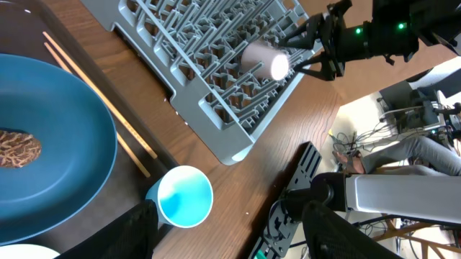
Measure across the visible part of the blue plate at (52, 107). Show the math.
True size ≈ 18.5 cm
Opposite edges: (58, 67), (58, 224)
Size in the image = 224 − 67 = 157 px
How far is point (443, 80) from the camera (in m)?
2.579
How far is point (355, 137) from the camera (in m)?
2.747
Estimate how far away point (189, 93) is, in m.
0.388
